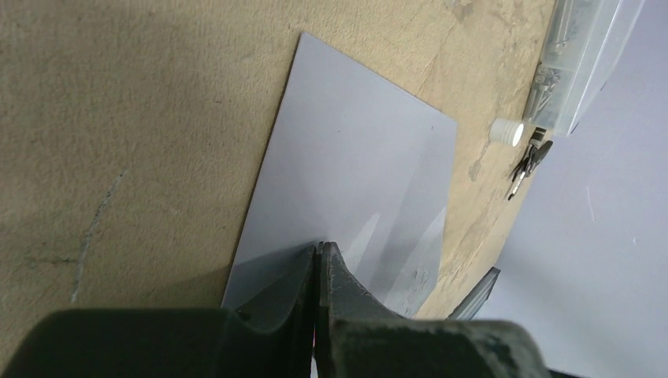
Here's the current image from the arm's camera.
[INFO] depth order the surface at (144, 344) vs the surface at (376, 68) - farther: The surface at (376, 68)
[INFO] the surface at (82, 68) camera distance: 65 mm
[INFO] the surface at (198, 60)/the surface at (587, 218) farther from lens: The surface at (587, 218)
[INFO] the surface at (310, 44) camera range: 105 mm
[INFO] the surface at (136, 138) depth value: 78 mm
